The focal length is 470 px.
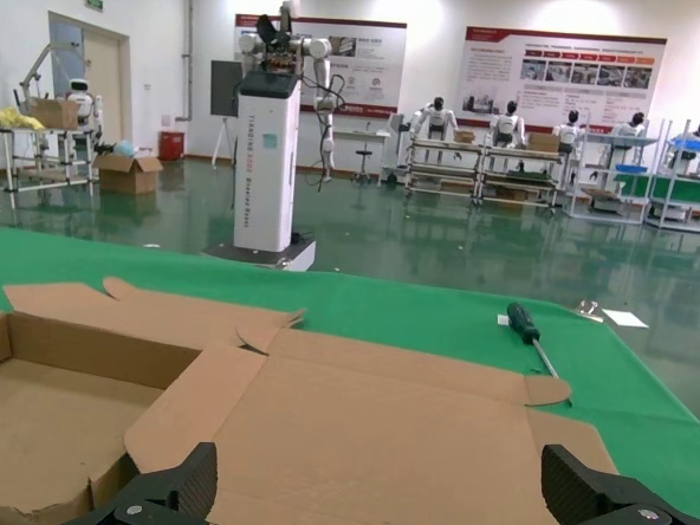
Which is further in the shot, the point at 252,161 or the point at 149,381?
the point at 252,161

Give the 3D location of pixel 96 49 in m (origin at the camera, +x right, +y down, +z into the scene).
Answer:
(-3.203, -2.696, 5.749)

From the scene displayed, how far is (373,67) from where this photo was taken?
21.594 feet

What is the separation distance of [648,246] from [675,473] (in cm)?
524.5

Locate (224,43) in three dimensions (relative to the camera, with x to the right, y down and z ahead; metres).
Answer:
(-1.862, -3.243, 6.784)

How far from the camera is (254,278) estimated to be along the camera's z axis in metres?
0.776

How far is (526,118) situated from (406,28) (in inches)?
81.96

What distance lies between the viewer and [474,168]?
247.72 inches

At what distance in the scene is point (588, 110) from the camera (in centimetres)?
624.6

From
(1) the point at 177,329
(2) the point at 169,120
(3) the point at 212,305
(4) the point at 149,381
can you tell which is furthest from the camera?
(2) the point at 169,120

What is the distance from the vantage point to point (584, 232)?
515.8 centimetres

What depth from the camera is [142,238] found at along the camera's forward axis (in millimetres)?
3648

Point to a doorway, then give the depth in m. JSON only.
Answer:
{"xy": [103, 76], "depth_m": 5.926}

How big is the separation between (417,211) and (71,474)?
521.6cm

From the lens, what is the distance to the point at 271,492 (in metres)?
0.283

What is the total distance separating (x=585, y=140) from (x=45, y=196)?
6.260m

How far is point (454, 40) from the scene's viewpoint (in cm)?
632.1

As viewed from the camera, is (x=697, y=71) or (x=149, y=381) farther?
(x=697, y=71)
